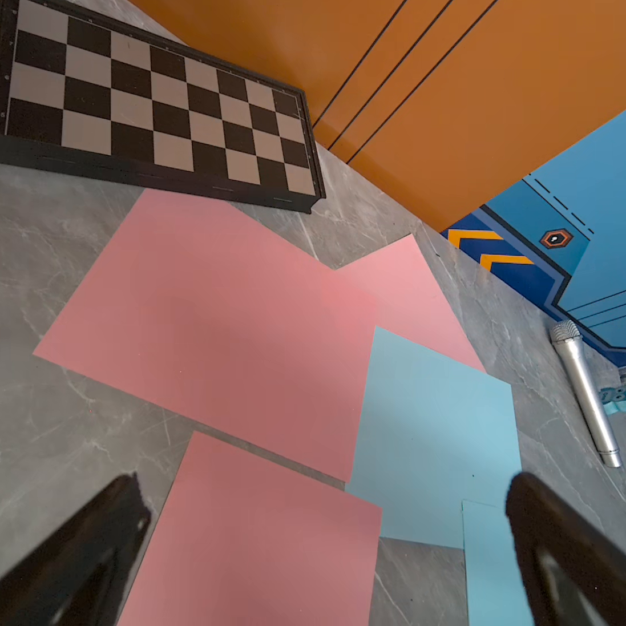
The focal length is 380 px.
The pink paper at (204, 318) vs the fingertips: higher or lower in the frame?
higher

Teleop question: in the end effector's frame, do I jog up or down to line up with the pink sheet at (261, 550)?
down

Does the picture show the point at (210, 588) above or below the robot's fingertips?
below

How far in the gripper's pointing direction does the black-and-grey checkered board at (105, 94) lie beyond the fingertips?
12.6 inches

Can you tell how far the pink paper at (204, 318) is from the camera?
14.3 inches

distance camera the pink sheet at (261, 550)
12.5 inches

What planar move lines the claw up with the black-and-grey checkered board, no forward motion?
8.0 inches to the left / 2.7 inches up

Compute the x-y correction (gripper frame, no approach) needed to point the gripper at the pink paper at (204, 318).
4.6 inches to the left / 4.3 inches down

